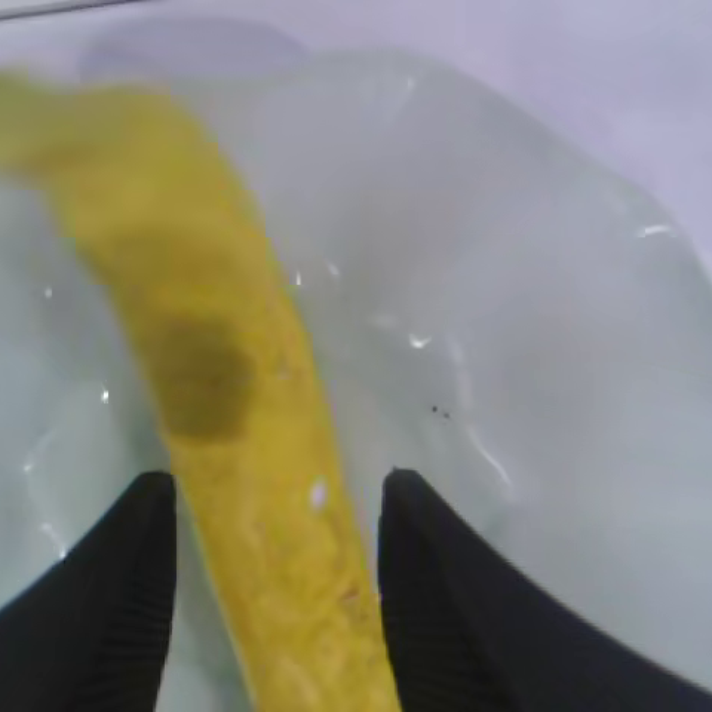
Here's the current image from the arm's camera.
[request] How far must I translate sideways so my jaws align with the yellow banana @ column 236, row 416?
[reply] 0.9 centimeters left
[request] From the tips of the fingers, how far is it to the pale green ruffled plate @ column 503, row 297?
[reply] 11.6 centimeters
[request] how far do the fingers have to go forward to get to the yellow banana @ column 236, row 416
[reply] 4.1 centimeters
